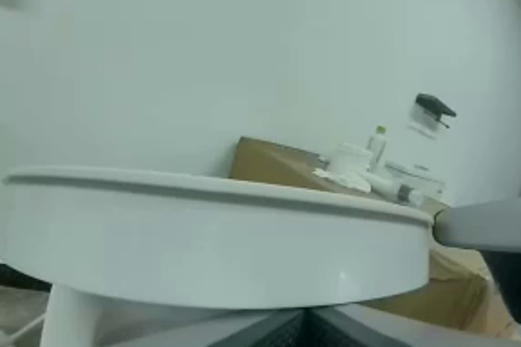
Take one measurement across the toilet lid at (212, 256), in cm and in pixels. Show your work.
Physical size ≈ 3.8 cm
Opposite edges: (208, 307), (220, 179)
Apparent size = sqrt((220 - 208)^2 + (307 - 179)^2) = 129 px
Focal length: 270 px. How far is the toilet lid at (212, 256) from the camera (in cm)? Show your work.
Distance = focal length * physical size / apparent size = 270 * 3.8 / 129 = 8.0 cm
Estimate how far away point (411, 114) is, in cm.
133.2
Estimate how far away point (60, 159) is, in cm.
63.1
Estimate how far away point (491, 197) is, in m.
2.311
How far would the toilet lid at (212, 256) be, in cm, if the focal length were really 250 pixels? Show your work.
Distance = focal length * physical size / apparent size = 250 * 3.8 / 129 = 7.4 cm
